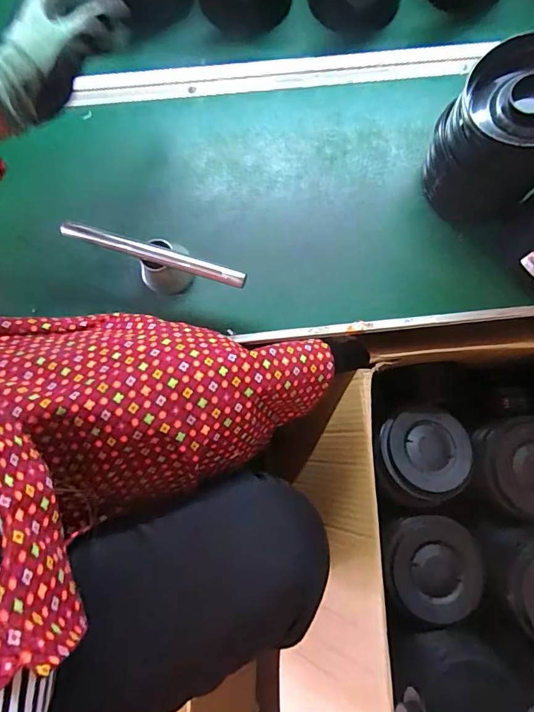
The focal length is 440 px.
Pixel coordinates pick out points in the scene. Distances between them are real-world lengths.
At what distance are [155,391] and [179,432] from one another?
40 millimetres

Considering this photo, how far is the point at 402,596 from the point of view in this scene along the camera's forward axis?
0.545 meters

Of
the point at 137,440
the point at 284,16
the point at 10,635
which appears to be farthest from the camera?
the point at 284,16

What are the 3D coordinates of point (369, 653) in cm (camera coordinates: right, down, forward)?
(11.4, 32.0, 49.7)

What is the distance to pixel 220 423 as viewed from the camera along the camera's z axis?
1.274ft

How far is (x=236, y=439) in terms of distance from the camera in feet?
1.357

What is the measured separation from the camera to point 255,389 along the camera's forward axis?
1.316 ft

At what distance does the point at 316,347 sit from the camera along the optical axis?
44.8 cm

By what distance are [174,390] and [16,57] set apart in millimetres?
299

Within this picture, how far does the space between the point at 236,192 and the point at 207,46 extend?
222 mm

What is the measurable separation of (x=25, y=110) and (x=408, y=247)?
41.3 centimetres

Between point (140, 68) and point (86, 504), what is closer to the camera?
point (86, 504)

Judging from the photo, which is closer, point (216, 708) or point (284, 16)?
point (284, 16)

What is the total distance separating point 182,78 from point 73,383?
425 mm

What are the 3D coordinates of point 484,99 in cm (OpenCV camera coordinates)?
(21.8, -25.8, 40.2)

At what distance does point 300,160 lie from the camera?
0.528 m

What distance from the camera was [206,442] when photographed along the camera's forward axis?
386 mm

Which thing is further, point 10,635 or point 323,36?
point 323,36

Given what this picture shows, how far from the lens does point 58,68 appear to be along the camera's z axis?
35.9 centimetres

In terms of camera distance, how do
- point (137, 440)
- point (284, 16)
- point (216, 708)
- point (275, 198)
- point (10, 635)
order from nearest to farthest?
point (10, 635) → point (137, 440) → point (275, 198) → point (284, 16) → point (216, 708)

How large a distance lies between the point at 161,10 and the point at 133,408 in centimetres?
58.7

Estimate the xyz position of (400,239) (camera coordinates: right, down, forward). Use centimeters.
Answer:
(16.5, -14.3, 51.2)

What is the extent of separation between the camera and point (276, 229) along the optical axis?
517mm
